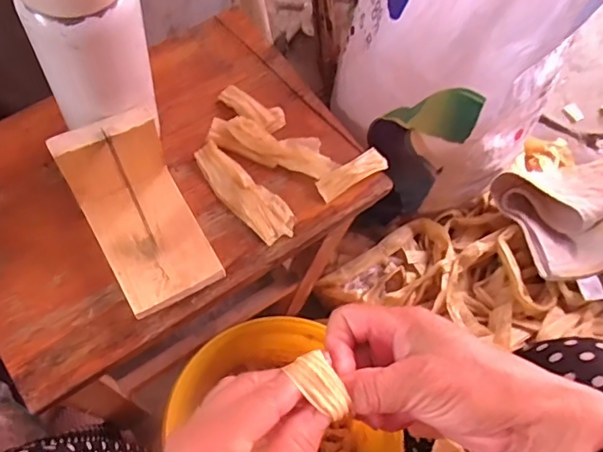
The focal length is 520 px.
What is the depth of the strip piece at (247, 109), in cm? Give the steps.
Endpoints: (222, 90), (284, 126)
True size ≈ 6.3 cm
Size in the image = sqrt((284 - 222)^2 + (126 - 90)^2) = 72 px
Distance = focal length * true size / size in the image = 520 * 6.3 / 72 = 45.5 cm
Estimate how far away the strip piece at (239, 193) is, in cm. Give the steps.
Endpoints: (197, 150), (290, 236)
True size ≈ 10.5 cm
Size in the image = sqrt((290 - 197)^2 + (236 - 150)^2) = 127 px
Distance = focal length * true size / size in the image = 520 * 10.5 / 127 = 43.0 cm
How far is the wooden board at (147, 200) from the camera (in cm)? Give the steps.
Endpoints: (96, 122), (178, 302)
True size ≈ 14.5 cm
Size in the image = sqrt((178 - 96)^2 + (302 - 122)^2) = 198 px
Distance = focal length * true size / size in the image = 520 * 14.5 / 198 = 38.1 cm
